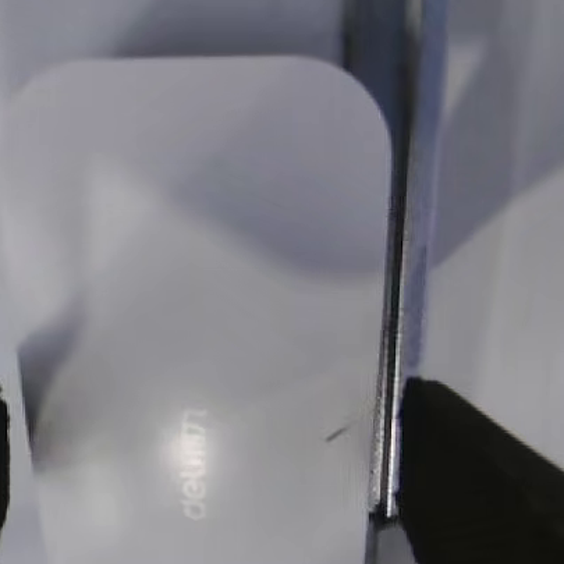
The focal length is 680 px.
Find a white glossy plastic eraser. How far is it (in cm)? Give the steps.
Position in the image: (197, 350)
Edge pixels: (18, 349), (378, 349)
Apparent span = 378 − 18 = 360 px
Physical span ≈ 5.9 cm
Distance from the camera = focal length × physical span / apparent span = 680 × 5.9 / 360 = 11.1 cm
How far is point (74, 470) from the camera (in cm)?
12.3
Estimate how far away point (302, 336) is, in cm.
10.9
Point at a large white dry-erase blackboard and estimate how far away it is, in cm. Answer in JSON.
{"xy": [400, 251], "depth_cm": 13.1}
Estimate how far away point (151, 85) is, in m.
0.102
